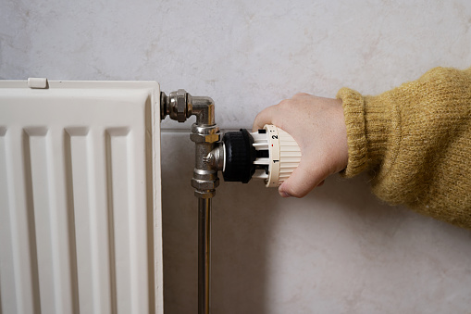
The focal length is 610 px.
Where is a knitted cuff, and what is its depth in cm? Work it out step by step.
Pixel: (365, 130)
Edge pixels: (364, 169), (365, 96)
Apparent size = √((365 − 364)² + (169 − 96)²) = 73 px
Real size ≈ 6.6 cm
Distance = focal length × real size ÷ apparent size = 610 × 6.6 ÷ 73 = 55.2 cm
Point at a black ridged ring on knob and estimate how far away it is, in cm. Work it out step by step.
Pixel: (239, 157)
Edge pixels: (239, 181), (241, 129)
Apparent size = √((241 − 239)² + (181 − 129)²) = 52 px
Real size ≈ 4.7 cm
Distance = focal length × real size ÷ apparent size = 610 × 4.7 ÷ 52 = 55.1 cm
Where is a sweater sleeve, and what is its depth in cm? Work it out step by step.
Pixel: (416, 144)
Edge pixels: (390, 90), (453, 223)
Apparent size = √((453 − 390)² + (223 − 90)²) = 147 px
Real size ≈ 13.3 cm
Distance = focal length × real size ÷ apparent size = 610 × 13.3 ÷ 147 = 55.2 cm
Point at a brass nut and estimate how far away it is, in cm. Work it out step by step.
Pixel: (181, 106)
Edge pixels: (180, 89), (181, 121)
Apparent size = √((181 − 180)² + (121 − 89)²) = 32 px
Real size ≈ 2.9 cm
Distance = focal length × real size ÷ apparent size = 610 × 2.9 ÷ 32 = 55.3 cm
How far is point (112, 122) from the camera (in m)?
0.521
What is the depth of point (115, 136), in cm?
53.0
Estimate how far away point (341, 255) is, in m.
0.697
